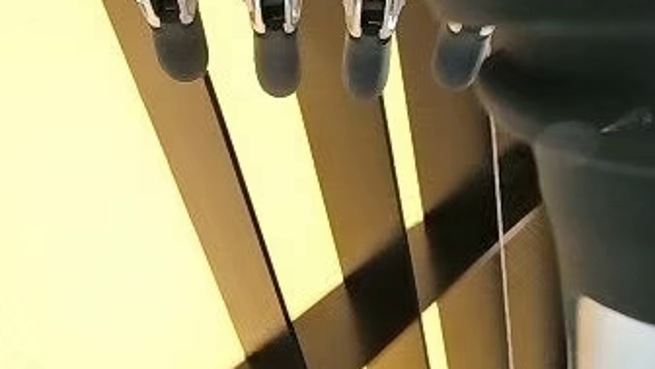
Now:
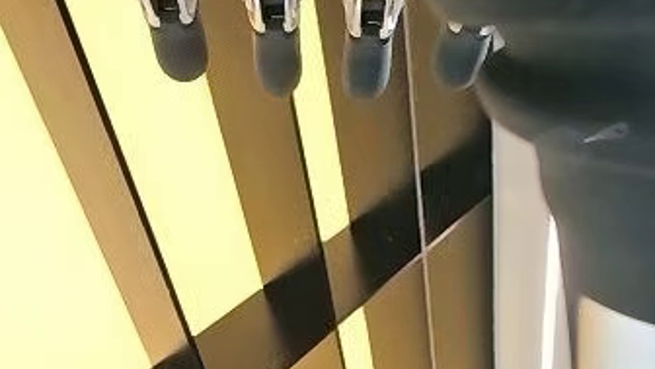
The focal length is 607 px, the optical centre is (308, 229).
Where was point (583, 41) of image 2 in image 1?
on the gripper
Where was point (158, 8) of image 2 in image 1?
on the gripper
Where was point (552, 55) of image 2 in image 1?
on the gripper
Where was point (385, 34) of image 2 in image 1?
on the gripper
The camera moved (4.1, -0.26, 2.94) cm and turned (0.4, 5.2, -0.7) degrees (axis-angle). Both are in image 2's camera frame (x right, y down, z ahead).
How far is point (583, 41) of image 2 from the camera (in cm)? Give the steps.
Same point in image 1: it moves with the camera, so can't triangulate
Depth by eye ≈ 5.8 cm
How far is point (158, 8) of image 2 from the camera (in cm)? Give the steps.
Same point in image 1: it moves with the camera, so can't triangulate
Depth by eye ≈ 14.3 cm
